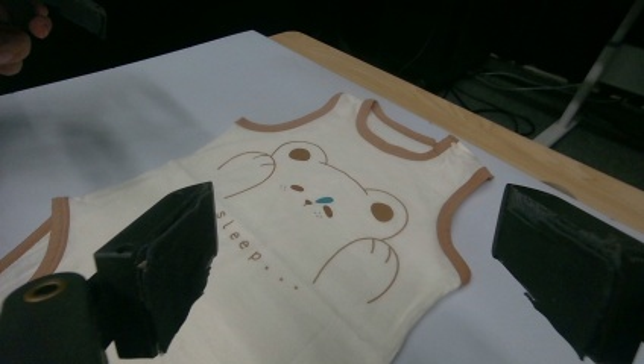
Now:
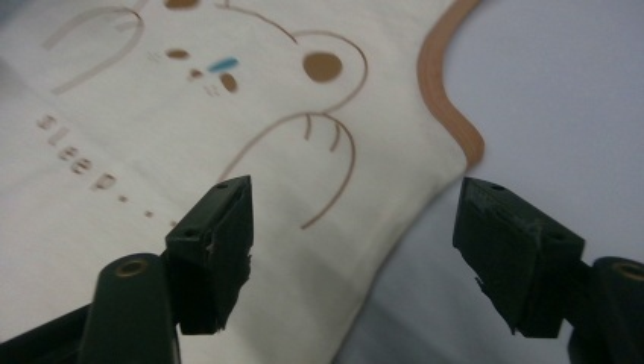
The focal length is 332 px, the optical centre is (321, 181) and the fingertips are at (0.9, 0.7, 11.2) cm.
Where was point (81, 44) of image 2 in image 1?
[240, 171]
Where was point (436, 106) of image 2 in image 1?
[446, 248]
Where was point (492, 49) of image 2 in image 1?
[480, 220]
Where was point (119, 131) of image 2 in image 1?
[264, 228]
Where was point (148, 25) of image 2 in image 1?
[279, 166]
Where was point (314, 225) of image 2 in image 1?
[374, 302]
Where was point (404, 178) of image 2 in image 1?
[425, 285]
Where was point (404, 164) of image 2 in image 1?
[426, 277]
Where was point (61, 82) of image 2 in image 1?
[229, 192]
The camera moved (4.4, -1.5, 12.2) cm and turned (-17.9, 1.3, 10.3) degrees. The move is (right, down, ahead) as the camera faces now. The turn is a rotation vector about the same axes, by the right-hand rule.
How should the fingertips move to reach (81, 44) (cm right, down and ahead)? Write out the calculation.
Match in image 1: (240, 171)
Lens distortion: small
Without the rotation = (240, 171) rotated by (17.9, -1.3, -10.3) degrees = (217, 80)
Parallax in x = 217 − 81 = 136 px
Pixels from centre = 217 − 321 = -104 px
Depth = (focal length × move right − pixels from centre × move ahead) ÷ parallax = (332 × 4.4 − (-104) × 12.2) ÷ 136 = (1460.8 − (-1268.8)) ÷ 136 = 2729.6 ÷ 136 = 20.1 cm
Right of the camera ≈ -14.7 cm
Down from the camera ≈ -8.4 cm
From the fingertips = (right, down, depth) − fingertips = (-14.7, -8.4, 20.1) − (0.9, 0.7, 11.2) = (-15.6, -9.1, 8.9) cm
Between the fingers? no
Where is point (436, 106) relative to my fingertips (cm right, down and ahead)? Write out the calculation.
Match in image 1: (446, 248)
Lens distortion: small, but the point shifts too little to triangulate reliably
Estimated depth ≈ 15.4 cm
Right of the camera = (x − centre x) × depth ÷ focal length = (436 − 321) × 15.4 ÷ 332 = 5.3 cm
Down from the camera = (y − centre y) × depth ÷ focal length = (106 − 181) × 15.4 ÷ 332 = -3.5 cm
From the fingertips = (right, down, depth) − fingertips = (5.3, -3.5, 15.4) − (0.9, 0.7, 11.2) = (4.4, -4.2, 4.2) cm
Between the fingers? no
